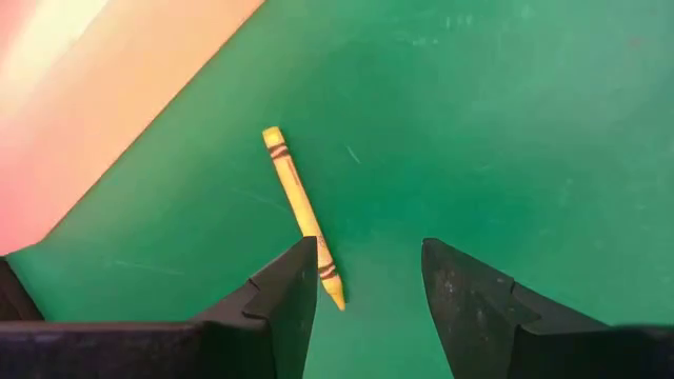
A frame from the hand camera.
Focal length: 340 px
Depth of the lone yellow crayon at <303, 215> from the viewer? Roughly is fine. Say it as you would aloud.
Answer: six inches
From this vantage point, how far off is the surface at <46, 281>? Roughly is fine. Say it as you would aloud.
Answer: eight inches
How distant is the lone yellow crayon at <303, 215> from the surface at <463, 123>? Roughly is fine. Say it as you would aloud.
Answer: three inches
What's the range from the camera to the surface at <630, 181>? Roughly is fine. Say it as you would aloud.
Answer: five inches
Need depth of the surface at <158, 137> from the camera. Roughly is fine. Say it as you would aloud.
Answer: seven inches
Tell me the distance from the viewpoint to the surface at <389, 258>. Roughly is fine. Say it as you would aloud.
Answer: six inches
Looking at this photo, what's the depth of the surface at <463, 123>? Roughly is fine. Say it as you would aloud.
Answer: six inches
